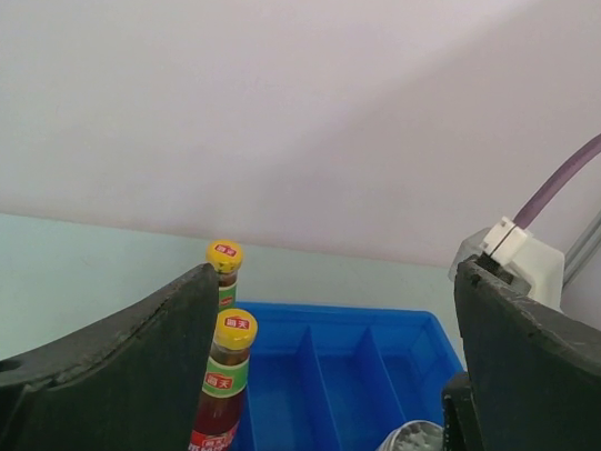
Question: Please determine whether the spot at pixel x=548, y=350 is closer to the camera than the spot at pixel x=207, y=16.
(A) No (B) Yes
Answer: B

Question: How much distance separates the camera from the spot at pixel x=200, y=359?
(A) 63 mm (B) 133 mm
Answer: B

Question: What distance separates the spot at pixel x=381, y=281 from the camera?
(A) 469 mm (B) 784 mm (C) 168 mm (D) 281 mm
Answer: B

